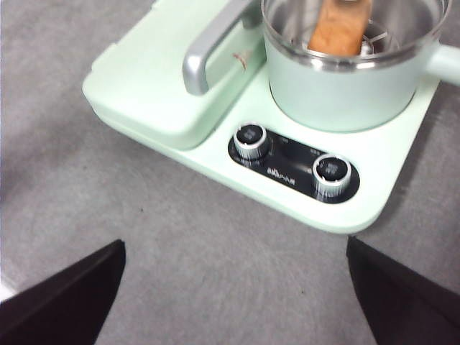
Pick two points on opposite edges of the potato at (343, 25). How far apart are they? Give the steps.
True size ≈ 4.2 cm
Edges: (318, 18), (364, 31)
Size in the image = √((364 − 318)² + (31 − 18)²) = 48 px
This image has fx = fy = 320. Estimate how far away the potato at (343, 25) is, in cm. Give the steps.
Depth = focal length × true size ÷ size in the image = 320 × 4.2 ÷ 48 = 28.0 cm
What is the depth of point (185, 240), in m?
0.35
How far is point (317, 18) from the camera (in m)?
0.32
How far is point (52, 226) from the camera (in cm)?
39.0
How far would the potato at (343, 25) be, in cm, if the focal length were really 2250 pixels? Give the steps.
Depth = focal length × true size ÷ size in the image = 2250 × 4.2 ÷ 48 = 196.9 cm
